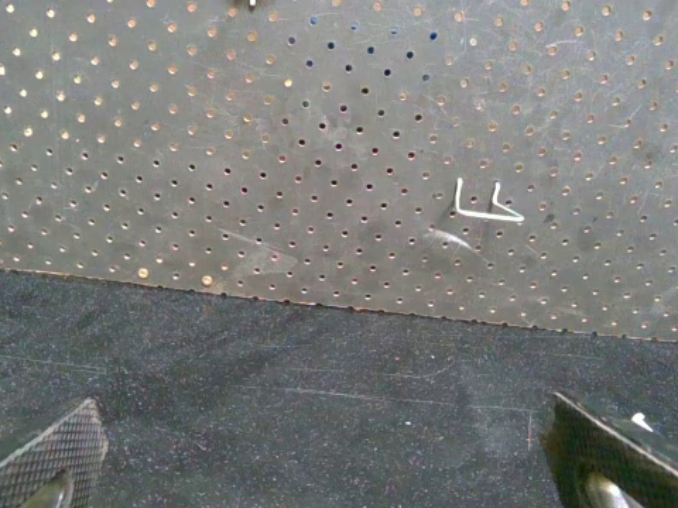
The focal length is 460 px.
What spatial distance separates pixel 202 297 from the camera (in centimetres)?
36.8

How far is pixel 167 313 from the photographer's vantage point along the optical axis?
34.4 centimetres

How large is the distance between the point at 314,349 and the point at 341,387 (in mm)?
40

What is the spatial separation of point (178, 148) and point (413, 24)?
0.587ft

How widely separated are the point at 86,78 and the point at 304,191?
16.8cm

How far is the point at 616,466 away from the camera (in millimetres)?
73

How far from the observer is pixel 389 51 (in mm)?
299

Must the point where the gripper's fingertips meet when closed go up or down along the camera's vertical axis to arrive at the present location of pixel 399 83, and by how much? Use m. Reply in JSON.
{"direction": "up", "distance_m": 0.150}

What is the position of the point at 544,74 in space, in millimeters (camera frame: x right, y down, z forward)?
(135, -118, 308)

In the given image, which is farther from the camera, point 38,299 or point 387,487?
point 38,299

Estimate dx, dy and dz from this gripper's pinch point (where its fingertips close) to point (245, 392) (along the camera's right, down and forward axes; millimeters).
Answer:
(-55, 53, 192)

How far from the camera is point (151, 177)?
33.1 centimetres

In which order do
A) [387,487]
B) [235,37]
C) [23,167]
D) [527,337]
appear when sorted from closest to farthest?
[387,487]
[235,37]
[23,167]
[527,337]

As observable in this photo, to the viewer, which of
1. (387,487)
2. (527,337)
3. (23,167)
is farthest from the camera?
(527,337)

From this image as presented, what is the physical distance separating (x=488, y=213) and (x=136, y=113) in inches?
10.41

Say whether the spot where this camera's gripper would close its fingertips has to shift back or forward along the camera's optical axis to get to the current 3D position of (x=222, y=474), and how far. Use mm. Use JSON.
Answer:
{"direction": "forward", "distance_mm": 143}

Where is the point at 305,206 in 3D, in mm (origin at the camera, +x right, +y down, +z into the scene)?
(-25, -35, 343)

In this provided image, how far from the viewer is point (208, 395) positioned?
0.928 feet

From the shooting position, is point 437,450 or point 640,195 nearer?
point 437,450

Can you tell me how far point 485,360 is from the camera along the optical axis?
349mm

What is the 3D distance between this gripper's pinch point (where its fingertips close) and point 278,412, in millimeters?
196

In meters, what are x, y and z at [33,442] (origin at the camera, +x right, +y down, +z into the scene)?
(-0.053, 0.033, 0.076)

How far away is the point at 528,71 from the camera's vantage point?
307 millimetres

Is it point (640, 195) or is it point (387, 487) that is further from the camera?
point (640, 195)

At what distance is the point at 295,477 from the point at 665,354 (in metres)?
0.323

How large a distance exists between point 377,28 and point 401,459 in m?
0.263

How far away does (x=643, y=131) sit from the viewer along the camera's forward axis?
32.5 centimetres
